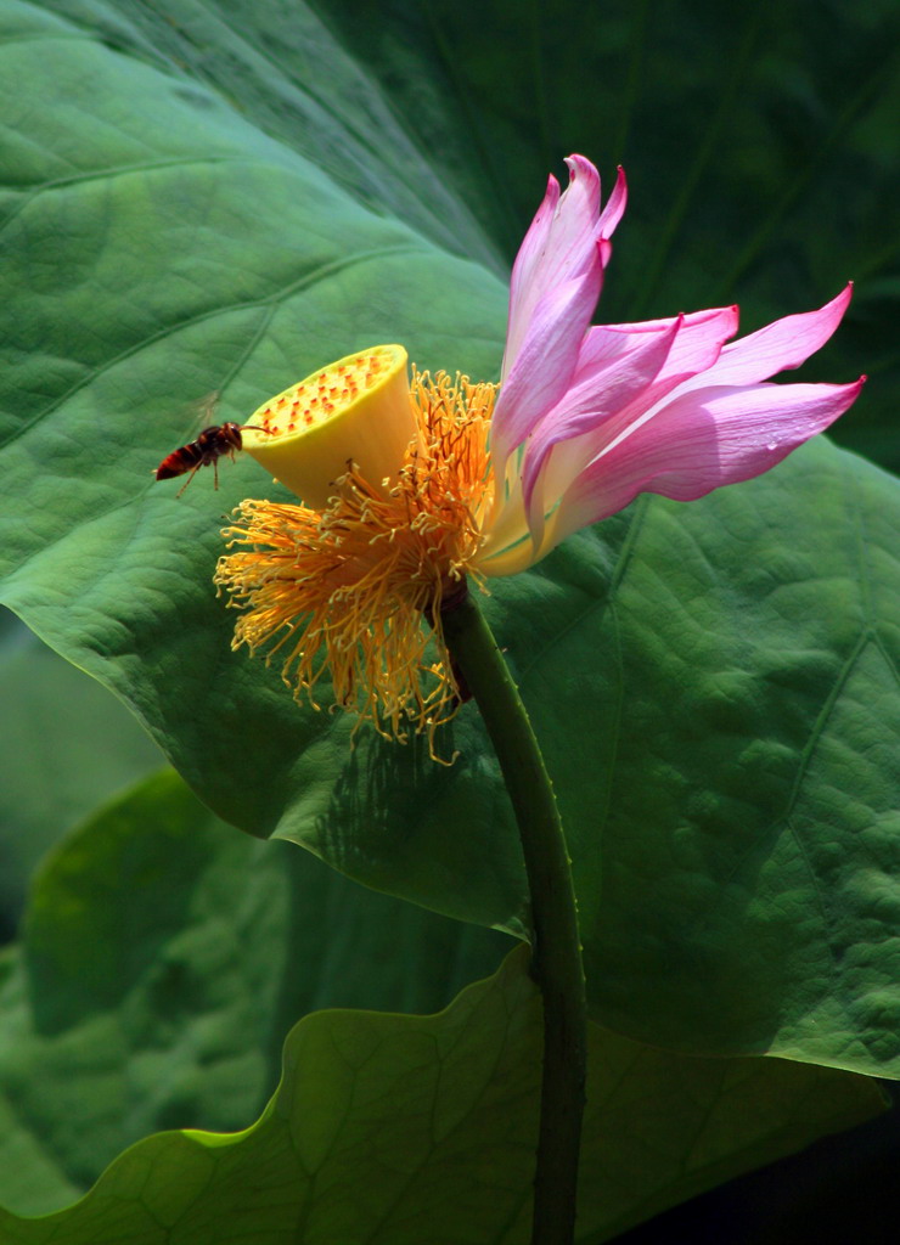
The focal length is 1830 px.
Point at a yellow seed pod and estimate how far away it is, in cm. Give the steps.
Location: (336, 424)
Opposite edges: (264, 467), (409, 382)
Apparent size = √((409 - 264)² + (467 - 382)²) = 168 px
Physical size ≈ 3.0 cm
Depth = focal length · physical size / apparent size = 1830 · 3.0 / 168 = 32.7 cm
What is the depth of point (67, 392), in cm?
40.2
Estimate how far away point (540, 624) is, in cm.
39.7
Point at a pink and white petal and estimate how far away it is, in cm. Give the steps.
Location: (701, 448)
Opposite edges: (553, 514), (862, 379)
Apparent size = √((862 - 553)² + (514 - 379)²) = 337 px
Physical size ≈ 5.8 cm
Depth = focal length · physical size / apparent size = 1830 · 5.8 / 337 = 31.5 cm
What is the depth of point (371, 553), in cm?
33.8
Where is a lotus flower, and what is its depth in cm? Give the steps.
Location: (495, 460)
Opposite edges: (236, 629), (849, 291)
Apparent size = √((849 - 236)² + (629 - 291)²) = 700 px
Physical size ≈ 12.6 cm
Depth = focal length · physical size / apparent size = 1830 · 12.6 / 700 = 32.9 cm
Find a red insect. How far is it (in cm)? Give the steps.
Location: (204, 452)
Opposite edges: (157, 478), (254, 423)
Apparent size = √((254 - 157)² + (478 - 423)²) = 112 px
Physical size ≈ 2.2 cm
Depth = focal length · physical size / apparent size = 1830 · 2.2 / 112 = 35.9 cm
